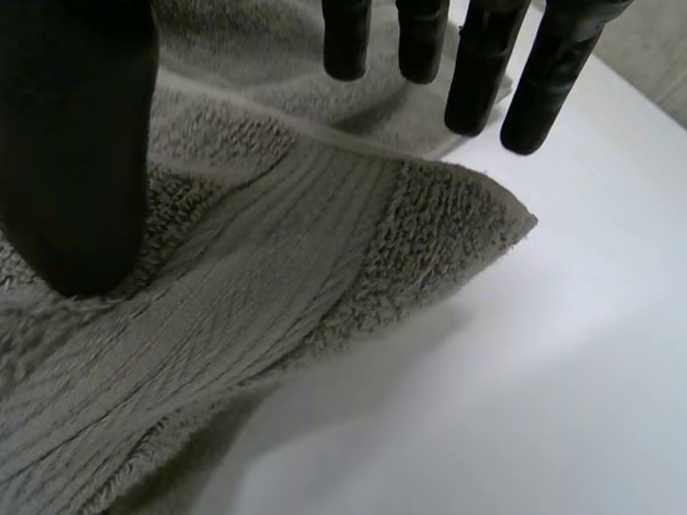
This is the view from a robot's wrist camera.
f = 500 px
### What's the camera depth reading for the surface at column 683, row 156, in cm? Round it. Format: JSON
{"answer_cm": 48}

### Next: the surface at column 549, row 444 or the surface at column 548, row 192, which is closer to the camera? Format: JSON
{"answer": "surface at column 549, row 444"}

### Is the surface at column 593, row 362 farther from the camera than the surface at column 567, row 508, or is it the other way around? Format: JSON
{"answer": "surface at column 593, row 362"}

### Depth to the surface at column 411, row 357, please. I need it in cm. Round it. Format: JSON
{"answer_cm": 23}

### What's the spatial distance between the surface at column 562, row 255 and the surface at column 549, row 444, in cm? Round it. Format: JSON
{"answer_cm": 13}

